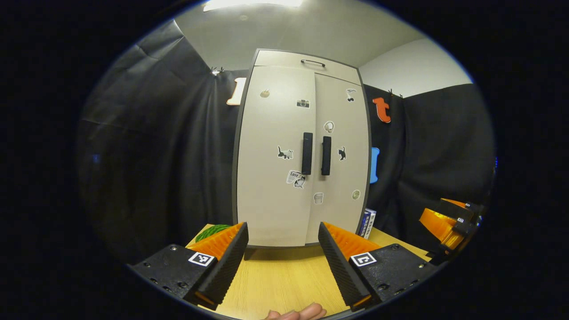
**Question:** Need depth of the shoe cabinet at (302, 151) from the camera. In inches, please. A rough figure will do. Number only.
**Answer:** 15

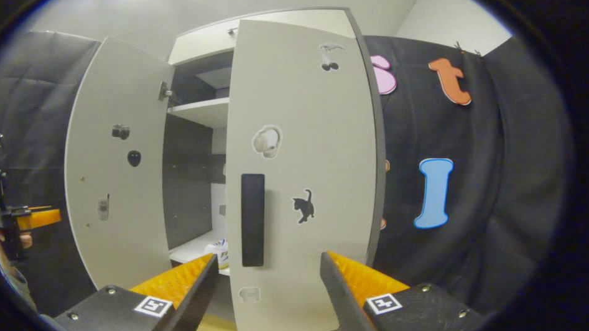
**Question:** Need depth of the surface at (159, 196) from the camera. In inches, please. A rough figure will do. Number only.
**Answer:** 16

